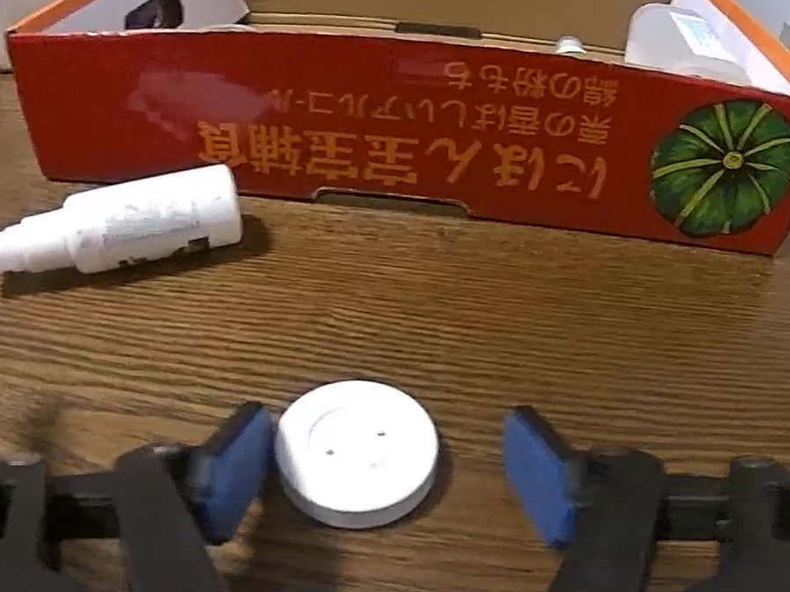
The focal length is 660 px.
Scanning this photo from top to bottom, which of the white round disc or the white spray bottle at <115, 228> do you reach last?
The white round disc.
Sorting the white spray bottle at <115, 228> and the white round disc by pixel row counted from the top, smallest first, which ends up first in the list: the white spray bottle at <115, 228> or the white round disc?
The white spray bottle.
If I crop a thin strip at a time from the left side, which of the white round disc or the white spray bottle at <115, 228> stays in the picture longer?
The white round disc.
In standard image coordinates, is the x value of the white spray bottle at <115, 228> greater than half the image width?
No.
